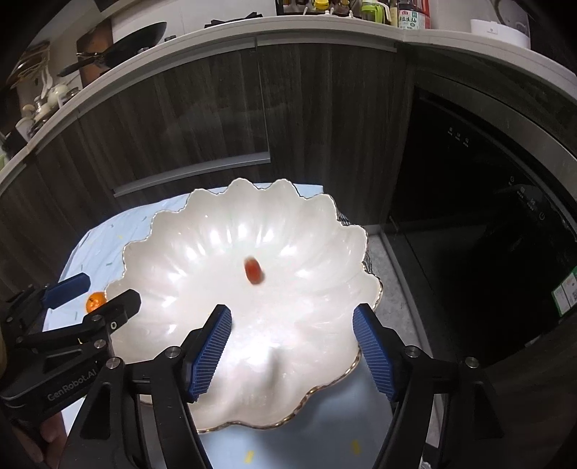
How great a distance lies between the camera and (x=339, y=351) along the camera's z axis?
155mm

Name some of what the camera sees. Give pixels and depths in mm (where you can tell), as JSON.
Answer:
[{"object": "appliance", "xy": [487, 217]}, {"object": "white scalloped bowl", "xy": [202, 231], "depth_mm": 293}, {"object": "small red fruit", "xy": [252, 271], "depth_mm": 249}]

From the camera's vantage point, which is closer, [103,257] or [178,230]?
[178,230]

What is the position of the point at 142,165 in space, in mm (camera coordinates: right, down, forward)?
(-474, -264, 556)

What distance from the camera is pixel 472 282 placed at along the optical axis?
370 millimetres

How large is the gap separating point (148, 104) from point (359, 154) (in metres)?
0.64

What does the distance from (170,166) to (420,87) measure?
74.7 cm

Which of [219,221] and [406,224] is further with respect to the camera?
[406,224]

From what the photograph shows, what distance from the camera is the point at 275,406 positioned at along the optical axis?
13.5 centimetres

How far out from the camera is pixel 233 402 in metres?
0.16

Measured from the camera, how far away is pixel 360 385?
0.565 feet

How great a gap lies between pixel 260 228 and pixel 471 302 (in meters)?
0.48

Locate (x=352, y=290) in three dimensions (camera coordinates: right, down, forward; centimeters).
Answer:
(5.5, 3.8, 19.5)

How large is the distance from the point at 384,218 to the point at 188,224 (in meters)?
0.75

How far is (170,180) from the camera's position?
2.012 ft

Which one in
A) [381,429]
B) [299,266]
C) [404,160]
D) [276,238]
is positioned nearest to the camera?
[381,429]

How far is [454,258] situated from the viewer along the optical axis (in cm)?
43.3

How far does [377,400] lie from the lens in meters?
0.16
